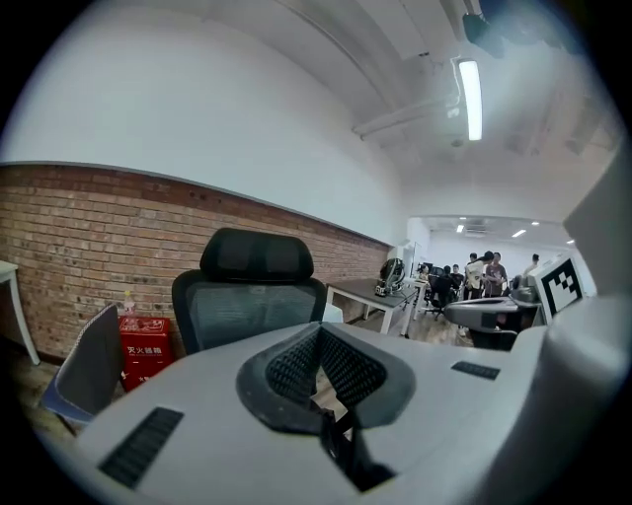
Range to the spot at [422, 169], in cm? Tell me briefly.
Looking through the camera, the spot at [422, 169] is about 241.9 cm away.
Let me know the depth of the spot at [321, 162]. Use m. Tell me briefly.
From the lens, the spot at [321, 162] is about 1.284 m away.
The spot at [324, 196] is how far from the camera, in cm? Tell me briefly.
The spot at [324, 196] sits 135.5 cm from the camera.
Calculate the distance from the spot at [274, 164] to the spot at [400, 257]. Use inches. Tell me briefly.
The Euclidean distance from the spot at [274, 164] to the spot at [400, 257] measures 114.3 in.
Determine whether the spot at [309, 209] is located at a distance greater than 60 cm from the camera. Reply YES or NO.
YES
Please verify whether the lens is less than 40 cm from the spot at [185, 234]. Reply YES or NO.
NO
